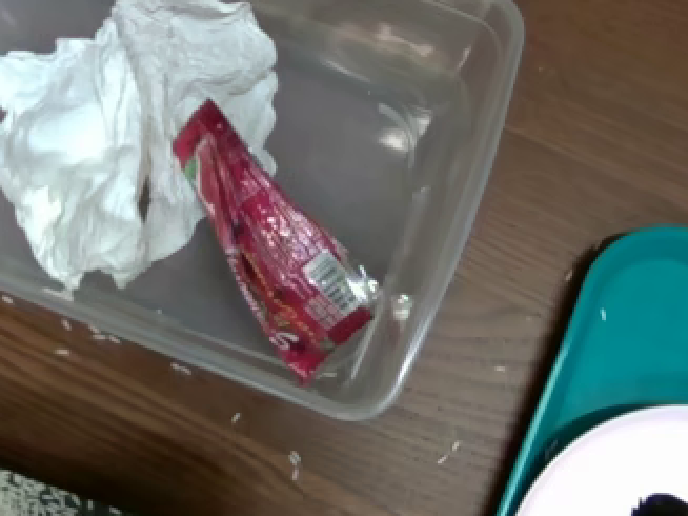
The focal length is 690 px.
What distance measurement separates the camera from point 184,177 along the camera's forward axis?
342 millimetres

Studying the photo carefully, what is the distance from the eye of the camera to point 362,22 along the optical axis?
0.353 meters

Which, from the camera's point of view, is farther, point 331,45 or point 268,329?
point 331,45

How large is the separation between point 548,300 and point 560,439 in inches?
2.87

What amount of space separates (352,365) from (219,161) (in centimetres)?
12.2

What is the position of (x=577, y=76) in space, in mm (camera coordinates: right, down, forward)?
(133, -103, 400)

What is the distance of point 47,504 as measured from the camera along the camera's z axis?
330 millimetres

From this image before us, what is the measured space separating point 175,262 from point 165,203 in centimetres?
3.4

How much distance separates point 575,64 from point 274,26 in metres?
0.173

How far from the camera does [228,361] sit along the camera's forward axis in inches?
13.61

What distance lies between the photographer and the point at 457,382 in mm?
360

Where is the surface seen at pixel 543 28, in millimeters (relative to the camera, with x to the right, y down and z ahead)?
(115, -132, 406)

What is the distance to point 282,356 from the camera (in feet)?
1.074

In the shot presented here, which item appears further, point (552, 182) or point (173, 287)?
point (552, 182)

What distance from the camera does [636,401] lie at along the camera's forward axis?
14.24 inches

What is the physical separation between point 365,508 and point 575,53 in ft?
0.917

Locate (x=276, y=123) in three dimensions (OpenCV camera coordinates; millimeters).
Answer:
(-38, -74, 381)

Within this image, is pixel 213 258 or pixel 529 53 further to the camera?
pixel 529 53

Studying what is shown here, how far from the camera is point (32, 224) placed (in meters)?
0.341

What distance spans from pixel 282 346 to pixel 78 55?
0.189 meters

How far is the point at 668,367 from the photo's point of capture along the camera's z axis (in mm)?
366

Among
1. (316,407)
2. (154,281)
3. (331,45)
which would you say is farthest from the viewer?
(331,45)

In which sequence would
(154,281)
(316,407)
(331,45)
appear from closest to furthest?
(316,407) → (154,281) → (331,45)
